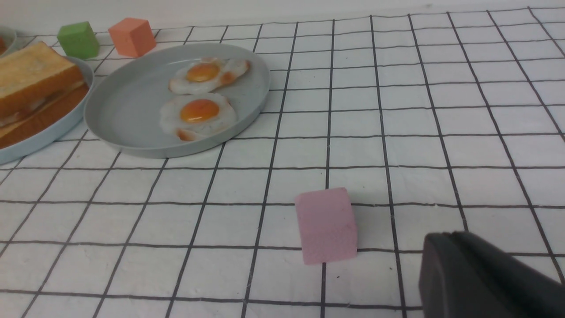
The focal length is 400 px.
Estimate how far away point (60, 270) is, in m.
0.283
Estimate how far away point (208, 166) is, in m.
0.348
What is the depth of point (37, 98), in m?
0.392
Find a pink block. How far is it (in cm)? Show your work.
Location: (327, 224)
Edges: (322, 190), (332, 261)
Span in the image = sqrt((332 - 322)^2 + (261 - 190)^2) = 72 px
True span: about 4.7 cm
Depth = focal length * true span / span in the image = 400 * 4.7 / 72 = 26.1 cm
